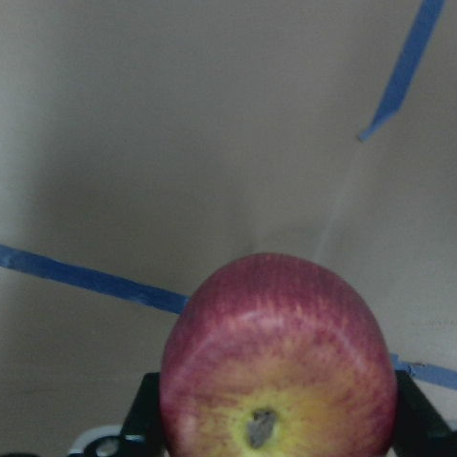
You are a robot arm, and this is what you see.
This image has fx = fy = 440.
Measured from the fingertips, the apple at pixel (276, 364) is 41 millimetres away.
